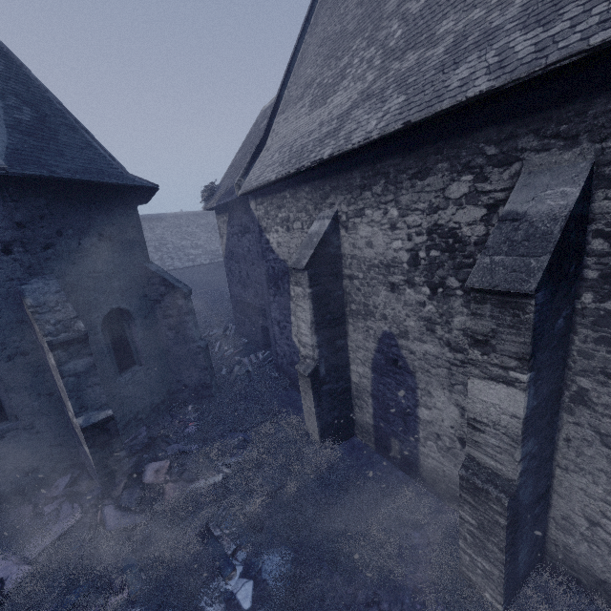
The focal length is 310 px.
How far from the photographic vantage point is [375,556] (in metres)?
5.24

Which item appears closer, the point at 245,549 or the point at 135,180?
the point at 245,549

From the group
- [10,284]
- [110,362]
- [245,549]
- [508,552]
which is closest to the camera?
[508,552]

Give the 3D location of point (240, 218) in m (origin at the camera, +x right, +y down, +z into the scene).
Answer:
(-2.83, -3.78, 13.21)

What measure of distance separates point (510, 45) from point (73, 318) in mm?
8418

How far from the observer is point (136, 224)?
355 inches

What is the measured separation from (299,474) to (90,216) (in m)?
8.09

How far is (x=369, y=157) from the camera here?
5.68 metres

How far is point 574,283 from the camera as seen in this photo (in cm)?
349

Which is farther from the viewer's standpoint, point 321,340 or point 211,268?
point 211,268

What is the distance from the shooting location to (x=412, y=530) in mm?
5652

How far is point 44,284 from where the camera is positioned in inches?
259

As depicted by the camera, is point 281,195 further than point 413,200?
Yes

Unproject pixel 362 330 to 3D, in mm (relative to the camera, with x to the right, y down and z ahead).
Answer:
(1306, 582, 7023)

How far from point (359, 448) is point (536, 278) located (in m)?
6.33

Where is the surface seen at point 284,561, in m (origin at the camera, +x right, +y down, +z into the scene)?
(-0.36, 4.44, 5.29)

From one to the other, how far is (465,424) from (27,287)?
895 cm

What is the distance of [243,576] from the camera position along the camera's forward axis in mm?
5227

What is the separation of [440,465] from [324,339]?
3.43m

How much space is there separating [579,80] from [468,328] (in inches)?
125

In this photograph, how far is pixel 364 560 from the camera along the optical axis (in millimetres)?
5086

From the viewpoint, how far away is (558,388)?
3.84m

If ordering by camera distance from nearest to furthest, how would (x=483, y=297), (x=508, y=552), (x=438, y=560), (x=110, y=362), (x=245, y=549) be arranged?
(x=483, y=297), (x=508, y=552), (x=438, y=560), (x=245, y=549), (x=110, y=362)
